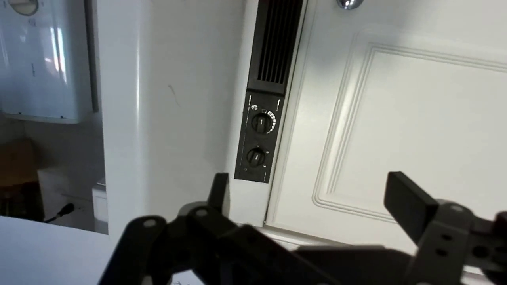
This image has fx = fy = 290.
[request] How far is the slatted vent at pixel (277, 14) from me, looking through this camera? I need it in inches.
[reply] around 13.2in
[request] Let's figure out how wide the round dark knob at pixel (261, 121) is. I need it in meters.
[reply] around 0.027m
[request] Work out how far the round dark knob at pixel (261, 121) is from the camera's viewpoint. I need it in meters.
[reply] around 0.378m
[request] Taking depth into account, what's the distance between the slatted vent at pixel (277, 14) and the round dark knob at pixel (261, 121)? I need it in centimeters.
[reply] around 12.9cm
